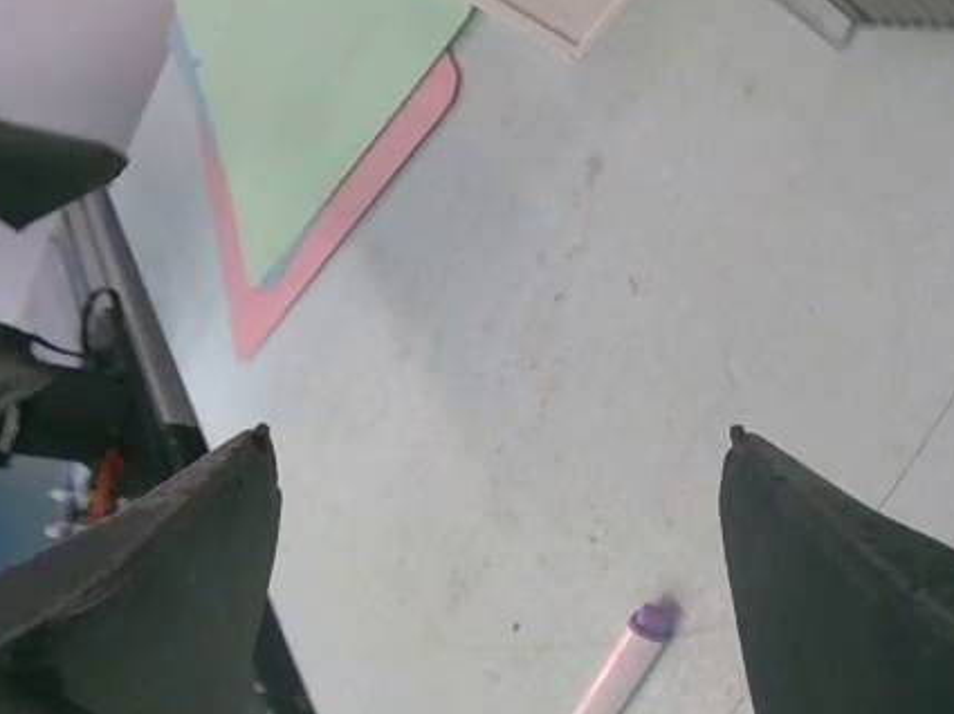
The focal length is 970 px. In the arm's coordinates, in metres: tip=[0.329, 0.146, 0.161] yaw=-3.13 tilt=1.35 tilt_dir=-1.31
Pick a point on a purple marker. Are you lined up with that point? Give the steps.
Purple marker: at (649, 629)
Where the gripper would land, going straight down: (942, 541)
Gap right in the image ≈ -0.091 m
Gap up in the image ≈ -0.018 m
Image right, in the arm's axes = (cos(yaw), sin(yaw)) = (cos(-3.13), sin(-3.13)) = (-1.000, -0.012)
Image up, in the arm's axes = (-sin(yaw), cos(yaw)) = (0.012, -1.000)
Move = gap right × image right + gap up × image up = -0.091 × (-1.000, -0.012) + (-0.018) × (0.012, -1.000) = (0.091, 0.019) m
New position = tip + move = (0.329, 0.146) + (0.091, 0.019) = (0.420, 0.165) m
Length of the move = √(0.091² + 0.019²) = 0.093 m
Lined up (within 0.02 m)? 0.093 ≥ 0.02, so no
